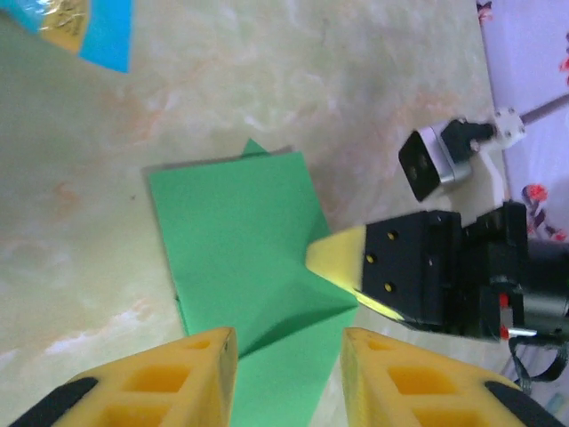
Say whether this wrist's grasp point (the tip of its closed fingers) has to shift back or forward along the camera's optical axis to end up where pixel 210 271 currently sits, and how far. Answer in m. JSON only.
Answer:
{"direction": "forward", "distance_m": 0.083}

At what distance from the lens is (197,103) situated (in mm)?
187

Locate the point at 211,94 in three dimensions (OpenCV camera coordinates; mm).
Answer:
(-41, -66, 193)

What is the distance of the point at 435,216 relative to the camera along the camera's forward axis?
0.191 meters

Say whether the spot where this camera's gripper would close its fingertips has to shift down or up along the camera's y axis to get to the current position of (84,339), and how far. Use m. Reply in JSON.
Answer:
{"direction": "down", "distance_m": 0.022}

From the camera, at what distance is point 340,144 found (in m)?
0.264

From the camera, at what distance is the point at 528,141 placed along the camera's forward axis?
0.537 meters

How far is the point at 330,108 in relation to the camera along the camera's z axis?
259mm

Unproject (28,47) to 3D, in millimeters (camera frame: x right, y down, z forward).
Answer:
(-102, -66, 138)

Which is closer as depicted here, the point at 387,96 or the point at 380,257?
the point at 380,257

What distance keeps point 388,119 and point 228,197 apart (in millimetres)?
190

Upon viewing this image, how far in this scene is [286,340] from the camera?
195mm

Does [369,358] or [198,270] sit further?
[198,270]

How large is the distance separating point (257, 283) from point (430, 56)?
33.2cm

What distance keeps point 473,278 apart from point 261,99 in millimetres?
155

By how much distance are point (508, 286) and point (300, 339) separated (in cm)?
10.9

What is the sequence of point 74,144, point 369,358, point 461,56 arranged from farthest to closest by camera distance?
1. point 461,56
2. point 74,144
3. point 369,358

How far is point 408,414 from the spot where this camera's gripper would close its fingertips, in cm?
4.5

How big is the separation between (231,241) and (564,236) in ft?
1.902

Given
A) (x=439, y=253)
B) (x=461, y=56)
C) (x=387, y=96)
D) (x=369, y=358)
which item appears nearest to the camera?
(x=369, y=358)

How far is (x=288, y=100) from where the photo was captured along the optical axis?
0.759ft

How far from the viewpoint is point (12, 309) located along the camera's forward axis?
12.9cm

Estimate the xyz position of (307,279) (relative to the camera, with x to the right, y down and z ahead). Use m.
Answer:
(0.014, 0.040, 0.210)

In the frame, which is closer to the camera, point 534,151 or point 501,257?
point 501,257

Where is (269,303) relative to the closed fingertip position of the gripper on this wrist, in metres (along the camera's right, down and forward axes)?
(-0.009, 0.021, 0.099)

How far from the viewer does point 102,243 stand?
151 millimetres

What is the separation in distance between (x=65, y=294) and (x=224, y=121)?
116 mm
